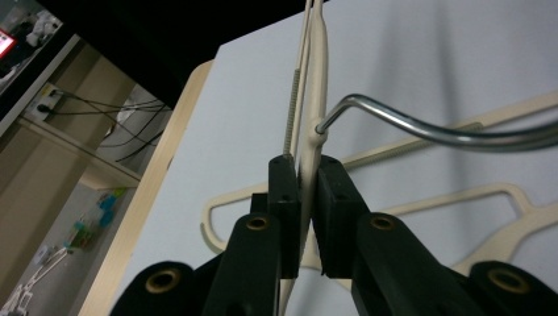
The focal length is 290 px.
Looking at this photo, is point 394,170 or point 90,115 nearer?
point 394,170

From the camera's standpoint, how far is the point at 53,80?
1.372 metres

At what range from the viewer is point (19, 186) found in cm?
128.4

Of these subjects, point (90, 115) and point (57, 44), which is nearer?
point (57, 44)

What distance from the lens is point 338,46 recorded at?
14.38 inches

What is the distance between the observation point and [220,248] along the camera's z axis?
0.957ft

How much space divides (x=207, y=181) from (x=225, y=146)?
0.051 metres

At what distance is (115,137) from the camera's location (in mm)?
2260

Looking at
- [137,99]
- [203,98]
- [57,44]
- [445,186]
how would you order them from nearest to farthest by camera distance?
[445,186] < [203,98] < [57,44] < [137,99]

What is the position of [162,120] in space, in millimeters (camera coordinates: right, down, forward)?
(-821, -266, 2004)

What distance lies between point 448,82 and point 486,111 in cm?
4.6

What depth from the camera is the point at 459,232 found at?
0.641 feet

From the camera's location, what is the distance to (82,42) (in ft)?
4.817

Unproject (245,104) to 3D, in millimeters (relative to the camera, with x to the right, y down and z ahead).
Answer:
(-48, -76, 406)

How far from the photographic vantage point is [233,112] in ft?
1.349

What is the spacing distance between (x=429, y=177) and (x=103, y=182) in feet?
6.697

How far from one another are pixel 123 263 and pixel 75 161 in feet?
4.405
